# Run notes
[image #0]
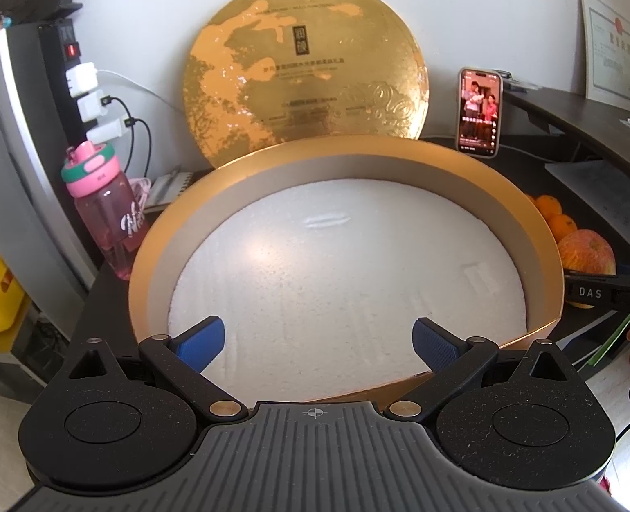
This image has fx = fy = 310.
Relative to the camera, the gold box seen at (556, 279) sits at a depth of 17.5 cm.
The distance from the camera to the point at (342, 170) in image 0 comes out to 40.3 cm.
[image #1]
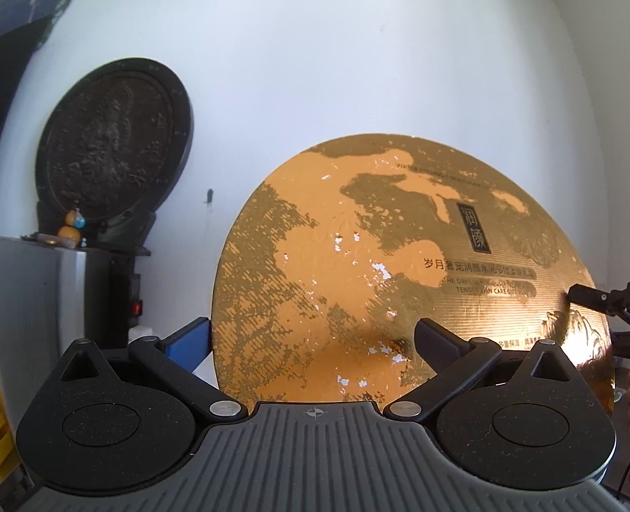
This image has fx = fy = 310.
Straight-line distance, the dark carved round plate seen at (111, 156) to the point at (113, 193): 7.6 cm.
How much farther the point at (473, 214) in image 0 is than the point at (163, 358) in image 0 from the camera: 24.7 cm.
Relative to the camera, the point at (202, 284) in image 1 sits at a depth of 56.4 cm.
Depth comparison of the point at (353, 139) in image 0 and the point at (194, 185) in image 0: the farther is the point at (353, 139) in image 0.
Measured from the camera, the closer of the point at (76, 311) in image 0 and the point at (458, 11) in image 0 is the point at (458, 11) in image 0.
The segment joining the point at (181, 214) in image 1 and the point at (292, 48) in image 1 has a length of 44.2 cm.
